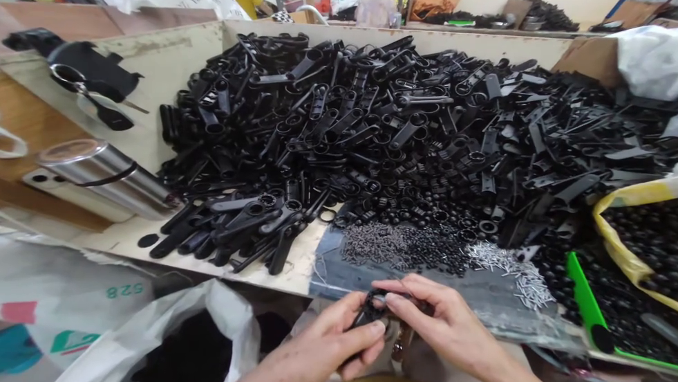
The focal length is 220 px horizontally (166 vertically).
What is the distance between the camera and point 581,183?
29.8 cm

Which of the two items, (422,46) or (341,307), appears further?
(422,46)

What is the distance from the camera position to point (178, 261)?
0.38 metres

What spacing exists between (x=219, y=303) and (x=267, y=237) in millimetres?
265

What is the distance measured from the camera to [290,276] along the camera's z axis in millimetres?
354

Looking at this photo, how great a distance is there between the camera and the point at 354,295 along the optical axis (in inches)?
11.16

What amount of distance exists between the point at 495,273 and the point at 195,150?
61.9 cm

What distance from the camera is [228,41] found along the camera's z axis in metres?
0.50

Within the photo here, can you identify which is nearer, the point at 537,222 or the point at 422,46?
the point at 537,222

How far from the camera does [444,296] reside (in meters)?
0.24

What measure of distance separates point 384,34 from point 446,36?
0.13m

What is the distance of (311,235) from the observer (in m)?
0.40

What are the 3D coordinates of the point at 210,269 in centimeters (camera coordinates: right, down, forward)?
(-19.1, 15.4, 36.9)

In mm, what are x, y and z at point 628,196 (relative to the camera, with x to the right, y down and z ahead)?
(424, 12, 280)

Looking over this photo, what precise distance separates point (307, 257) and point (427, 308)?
191 millimetres

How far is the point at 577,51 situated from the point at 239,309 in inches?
36.83

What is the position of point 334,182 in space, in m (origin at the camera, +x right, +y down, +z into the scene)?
(-0.006, -0.025, 0.430)

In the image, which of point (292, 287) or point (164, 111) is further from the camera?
point (164, 111)

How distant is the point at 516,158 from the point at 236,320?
66.4cm

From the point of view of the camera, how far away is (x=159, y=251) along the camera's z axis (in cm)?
38.1

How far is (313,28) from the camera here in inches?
16.98
